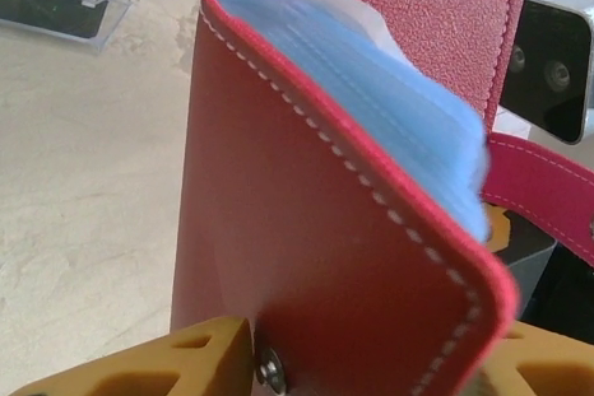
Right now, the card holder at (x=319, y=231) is 3.5 cm from the gripper tips.
